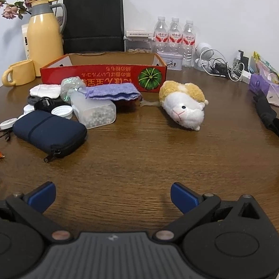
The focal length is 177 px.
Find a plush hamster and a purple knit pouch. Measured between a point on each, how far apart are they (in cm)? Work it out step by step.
Plush hamster: pixel (183, 106), depth ~ 26.8 cm
Purple knit pouch: pixel (113, 92), depth ~ 29.9 cm
Gap across the image ~ 11.8 cm
Depth gap = 29.9 - 26.8 = 3.1 cm
Straight-line distance = sqrt(gap across the image**2 + depth gap**2) = sqrt(11.8**2 + 3.1**2) = 12.2 cm
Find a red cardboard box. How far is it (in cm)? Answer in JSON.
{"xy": [103, 75], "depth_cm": 41.0}
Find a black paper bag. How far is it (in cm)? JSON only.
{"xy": [93, 21], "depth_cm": 59.2}
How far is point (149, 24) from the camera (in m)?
0.65
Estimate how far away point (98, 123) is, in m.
0.30
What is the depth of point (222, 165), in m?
0.22
